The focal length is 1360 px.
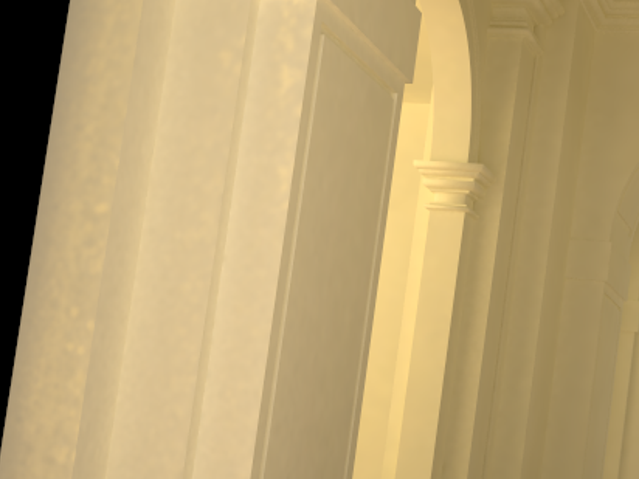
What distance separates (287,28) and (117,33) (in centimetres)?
81

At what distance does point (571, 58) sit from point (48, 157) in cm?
851

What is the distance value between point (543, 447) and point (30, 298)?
8.87m

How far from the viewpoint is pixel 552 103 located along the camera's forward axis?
45.9ft

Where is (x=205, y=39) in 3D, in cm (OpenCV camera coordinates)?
(-55, -96, 673)

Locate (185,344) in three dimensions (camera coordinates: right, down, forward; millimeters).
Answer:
(-633, 503, 6454)

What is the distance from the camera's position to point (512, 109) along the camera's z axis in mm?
13308

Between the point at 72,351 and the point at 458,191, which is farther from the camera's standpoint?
the point at 458,191

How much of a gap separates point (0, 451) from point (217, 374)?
1.07 meters

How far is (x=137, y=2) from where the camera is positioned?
258 inches

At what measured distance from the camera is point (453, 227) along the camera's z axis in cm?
1293

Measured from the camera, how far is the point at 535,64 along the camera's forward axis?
13910mm

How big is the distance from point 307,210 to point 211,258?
0.56 metres

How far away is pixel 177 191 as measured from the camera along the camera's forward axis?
663cm

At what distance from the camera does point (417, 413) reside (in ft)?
41.7

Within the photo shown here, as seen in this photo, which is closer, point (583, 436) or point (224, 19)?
point (224, 19)

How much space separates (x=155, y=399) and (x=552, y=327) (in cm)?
840

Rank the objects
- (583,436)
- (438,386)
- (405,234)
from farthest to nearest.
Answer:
1. (405,234)
2. (583,436)
3. (438,386)

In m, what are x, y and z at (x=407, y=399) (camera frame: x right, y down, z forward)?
(0.83, 1.51, 12.76)

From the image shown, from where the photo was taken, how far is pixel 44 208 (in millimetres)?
6519

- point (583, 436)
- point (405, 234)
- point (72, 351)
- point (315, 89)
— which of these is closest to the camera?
point (72, 351)

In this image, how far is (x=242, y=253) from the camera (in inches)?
258

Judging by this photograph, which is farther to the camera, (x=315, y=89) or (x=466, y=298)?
(x=466, y=298)
